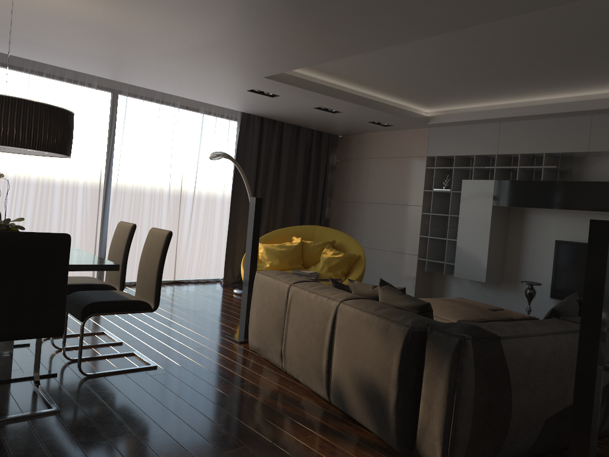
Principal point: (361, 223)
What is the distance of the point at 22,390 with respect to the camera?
10.0 ft

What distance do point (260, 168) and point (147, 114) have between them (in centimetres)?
174

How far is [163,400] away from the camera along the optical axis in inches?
122

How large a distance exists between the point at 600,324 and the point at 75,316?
3.13 m

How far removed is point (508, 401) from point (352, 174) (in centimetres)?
631

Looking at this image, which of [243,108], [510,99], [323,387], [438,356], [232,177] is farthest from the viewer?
[232,177]

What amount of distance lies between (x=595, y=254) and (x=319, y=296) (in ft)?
5.70

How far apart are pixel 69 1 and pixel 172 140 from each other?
3.54 meters

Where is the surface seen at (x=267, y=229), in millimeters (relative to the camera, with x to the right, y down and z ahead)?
(-1477, 105, 8211)

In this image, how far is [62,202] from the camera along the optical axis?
20.2ft

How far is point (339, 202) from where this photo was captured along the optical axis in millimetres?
8837

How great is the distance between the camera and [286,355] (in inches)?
145

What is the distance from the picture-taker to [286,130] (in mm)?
8134

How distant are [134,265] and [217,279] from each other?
135 cm

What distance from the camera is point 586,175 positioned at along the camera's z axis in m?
6.07

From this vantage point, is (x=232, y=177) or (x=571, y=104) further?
(x=232, y=177)

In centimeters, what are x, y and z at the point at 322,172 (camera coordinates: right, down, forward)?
(-66, -85, 875)

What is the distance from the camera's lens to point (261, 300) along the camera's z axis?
4.11 metres

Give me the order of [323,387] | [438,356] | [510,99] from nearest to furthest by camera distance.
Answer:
[438,356], [323,387], [510,99]

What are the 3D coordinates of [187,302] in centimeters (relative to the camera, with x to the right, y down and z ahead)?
(-204, 93, 611)

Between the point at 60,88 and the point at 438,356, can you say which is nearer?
the point at 438,356

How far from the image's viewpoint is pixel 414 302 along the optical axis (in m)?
3.04

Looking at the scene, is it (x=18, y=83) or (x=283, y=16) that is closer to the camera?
(x=283, y=16)
